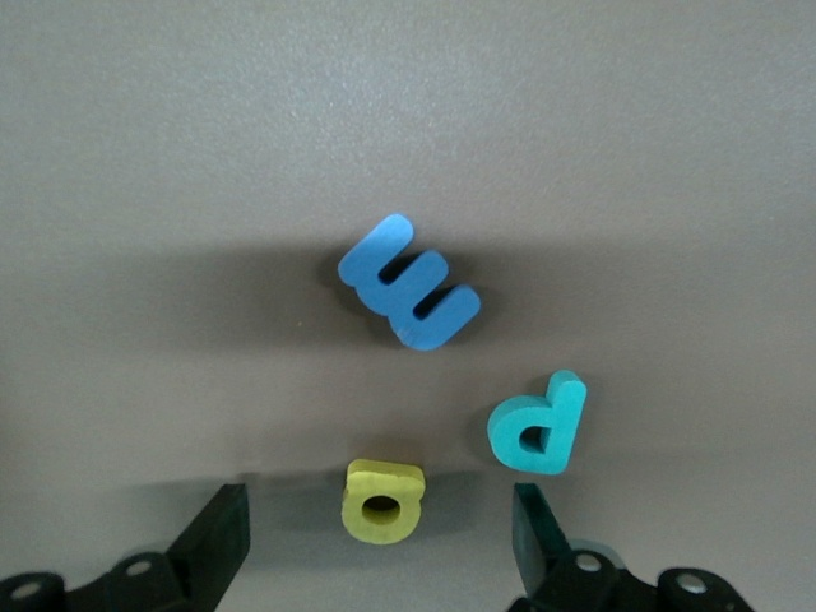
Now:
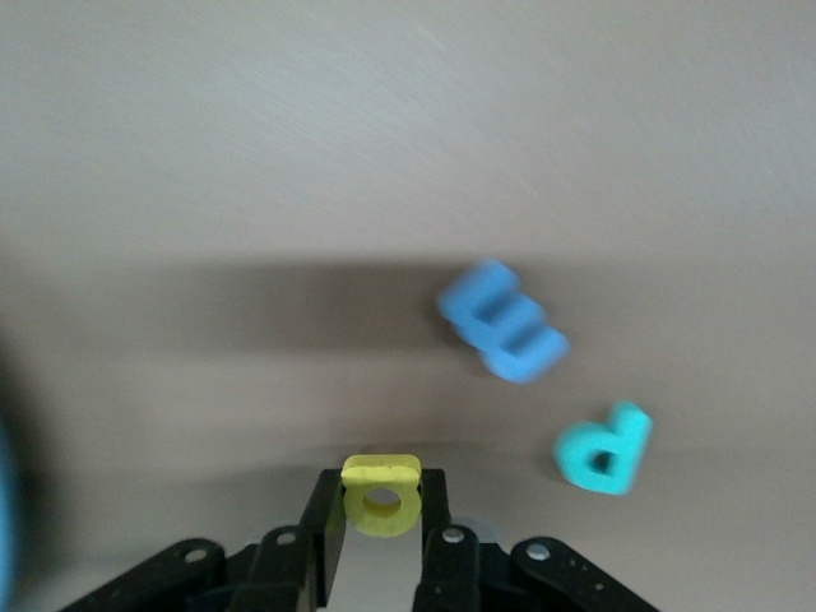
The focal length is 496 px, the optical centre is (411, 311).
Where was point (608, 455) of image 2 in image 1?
[543, 431]
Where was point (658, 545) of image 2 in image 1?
[609, 529]
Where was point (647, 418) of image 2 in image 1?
[582, 385]
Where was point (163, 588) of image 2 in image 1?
on the gripper
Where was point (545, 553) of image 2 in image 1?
on the gripper
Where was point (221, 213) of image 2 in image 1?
[69, 172]
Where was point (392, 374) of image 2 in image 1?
[286, 349]
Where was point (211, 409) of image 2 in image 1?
[84, 399]
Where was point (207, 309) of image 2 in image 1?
[66, 284]
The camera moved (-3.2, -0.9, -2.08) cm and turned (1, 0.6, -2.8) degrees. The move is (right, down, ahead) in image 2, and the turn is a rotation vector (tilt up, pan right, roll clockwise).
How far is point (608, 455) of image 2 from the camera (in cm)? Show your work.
Same point in image 1: (543, 431)
Lens distortion: small
Corrected for the turn = (543, 431) rotated by (-1, -0.6, 2.8) degrees = (532, 446)
Shift in x = 532 - 608 = -76 px
Pixels from centre = 532 - 411 = 121 px
Depth = (focal length * move right - pixels from centre * move ahead) / shift = (496 * (-3.2) - 121 * (-2.08)) / (-76) = (-1587.2 - (-251.68)) / (-76) = -1335.52 / (-76) = 17.6 cm
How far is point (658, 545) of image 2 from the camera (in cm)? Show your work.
Same point in image 1: (609, 529)
Lens distortion: small
Corrected for the turn = (609, 529) rotated by (-1, -0.6, 2.8) degrees = (593, 548)
Shift in x = 593 - 658 = -65 px
Pixels from centre = 593 - 411 = 182 px
Depth = (focal length * move right - pixels from centre * move ahead) / shift = (496 * (-3.2) - 182 * (-2.08)) / (-65) = (-1587.2 - (-378.56)) / (-65) = -1208.64 / (-65) = 18.6 cm
